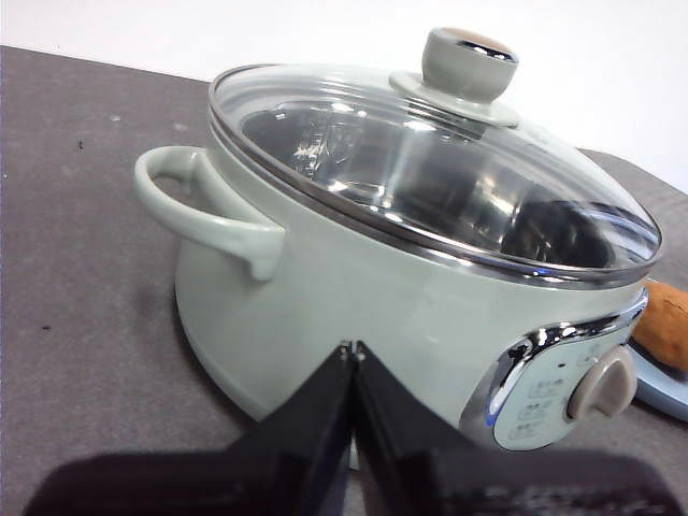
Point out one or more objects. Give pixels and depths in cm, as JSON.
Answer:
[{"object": "steamer", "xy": [355, 291], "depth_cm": 18.3}]

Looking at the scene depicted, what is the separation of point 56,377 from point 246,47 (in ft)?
1.977

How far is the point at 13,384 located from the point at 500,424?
0.746ft

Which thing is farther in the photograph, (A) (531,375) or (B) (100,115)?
(B) (100,115)

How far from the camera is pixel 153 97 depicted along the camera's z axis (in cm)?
59.5

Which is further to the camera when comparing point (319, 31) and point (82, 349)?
point (319, 31)

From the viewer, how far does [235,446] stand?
8.0 centimetres

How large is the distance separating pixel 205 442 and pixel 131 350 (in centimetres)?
7.1

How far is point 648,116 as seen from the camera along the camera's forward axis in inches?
41.01

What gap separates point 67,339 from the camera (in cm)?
26.4

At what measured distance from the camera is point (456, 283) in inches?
6.91

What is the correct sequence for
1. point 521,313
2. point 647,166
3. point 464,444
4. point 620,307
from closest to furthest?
point 464,444 < point 521,313 < point 620,307 < point 647,166

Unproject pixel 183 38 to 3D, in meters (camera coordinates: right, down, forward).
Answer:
(-0.236, -0.308, 0.685)

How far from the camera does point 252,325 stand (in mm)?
211

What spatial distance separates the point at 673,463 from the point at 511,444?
0.177 meters

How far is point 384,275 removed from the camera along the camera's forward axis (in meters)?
0.177

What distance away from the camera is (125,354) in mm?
267

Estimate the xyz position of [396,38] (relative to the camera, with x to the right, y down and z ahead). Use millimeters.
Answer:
(70, -353, 784)
